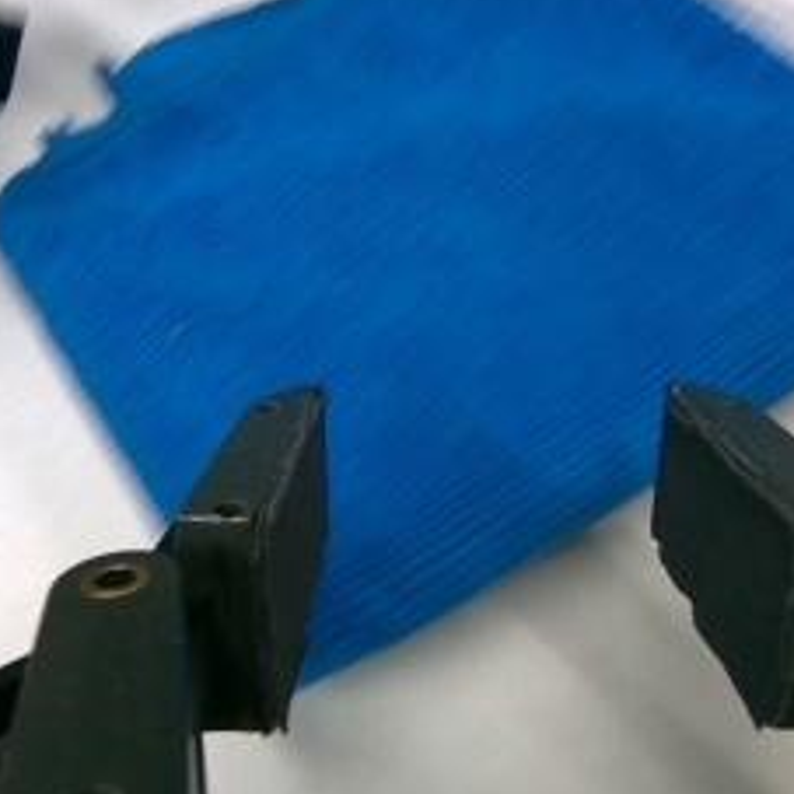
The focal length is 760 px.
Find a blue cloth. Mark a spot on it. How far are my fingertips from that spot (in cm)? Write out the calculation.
Where the fingertips would meet: pixel (489, 435), depth ≈ 11.2 cm
Blue cloth: pixel (477, 197), depth ≈ 17.2 cm
Ahead = object depth - fingertip depth = 17.2 - 11.2 = 6.0 cm
Right of the fingertips ≈ 0.2 cm
Down from the fingertips ≈ -5.0 cm
Total distance = √(ahead² + right² + down²) = √(6.0² + 0.2² + (-5.0)²) = 7.8 cm
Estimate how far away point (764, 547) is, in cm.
7.1
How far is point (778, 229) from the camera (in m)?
0.157
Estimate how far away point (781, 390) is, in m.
0.140
